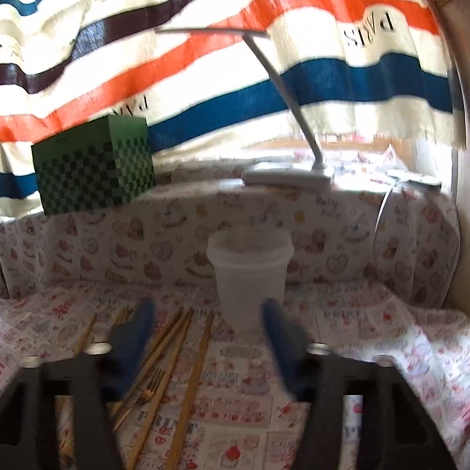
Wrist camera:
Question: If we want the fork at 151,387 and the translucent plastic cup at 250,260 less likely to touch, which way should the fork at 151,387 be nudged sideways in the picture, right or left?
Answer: Left.

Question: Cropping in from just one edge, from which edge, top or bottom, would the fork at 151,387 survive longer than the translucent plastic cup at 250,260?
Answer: Top.

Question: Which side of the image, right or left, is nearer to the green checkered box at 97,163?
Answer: Left.

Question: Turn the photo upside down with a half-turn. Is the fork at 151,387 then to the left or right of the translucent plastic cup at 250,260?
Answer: Right.

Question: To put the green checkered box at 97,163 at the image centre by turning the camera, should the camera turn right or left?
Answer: Left.

